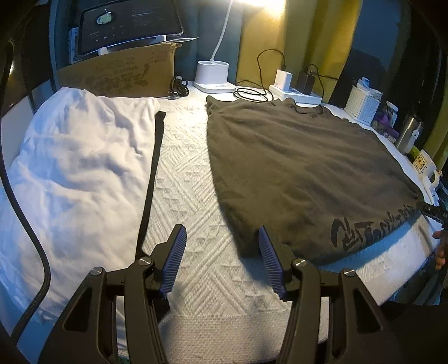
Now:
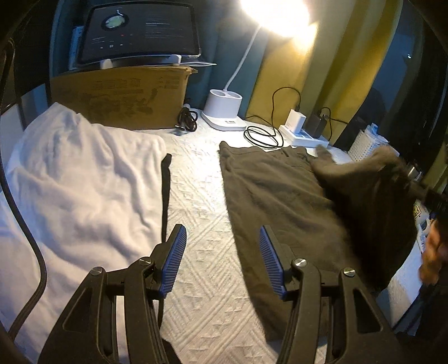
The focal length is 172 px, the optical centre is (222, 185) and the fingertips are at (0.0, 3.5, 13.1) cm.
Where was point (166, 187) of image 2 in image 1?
[160, 131]
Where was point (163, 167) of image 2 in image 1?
[157, 118]
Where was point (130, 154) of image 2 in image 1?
[128, 111]
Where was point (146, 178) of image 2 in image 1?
[141, 124]
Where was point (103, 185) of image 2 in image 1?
[105, 134]
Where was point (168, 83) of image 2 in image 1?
[158, 57]
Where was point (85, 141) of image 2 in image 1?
[90, 106]
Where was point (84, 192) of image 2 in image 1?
[90, 138]
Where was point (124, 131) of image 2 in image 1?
[123, 98]
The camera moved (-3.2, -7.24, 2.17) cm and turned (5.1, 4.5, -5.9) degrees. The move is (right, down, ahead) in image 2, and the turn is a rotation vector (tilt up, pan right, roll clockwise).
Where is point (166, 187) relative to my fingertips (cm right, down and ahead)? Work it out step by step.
Same point in image 1: (160, 131)
Lens distortion: too large to triangulate
Depth ≈ 21.7 cm
Right of the camera ≈ -7.3 cm
Down from the camera ≈ 0.3 cm
From the fingertips = (right, down, depth) - fingertips = (-7.3, 0.3, 21.7) - (0.0, 3.5, 13.1) = (-7.3, -3.2, 8.6) cm
Would closing now pinch that exact spot? no
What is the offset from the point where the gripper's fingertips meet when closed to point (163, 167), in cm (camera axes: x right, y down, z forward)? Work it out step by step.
Same point in image 1: (157, 118)
Lens distortion: too large to triangulate
Depth ≈ 22.9 cm
Right of the camera ≈ -8.1 cm
Down from the camera ≈ -2.4 cm
From the fingertips = (right, down, depth) - fingertips = (-8.1, -2.4, 22.9) - (0.0, 3.5, 13.1) = (-8.1, -5.9, 9.8) cm
Would closing now pinch that exact spot? no
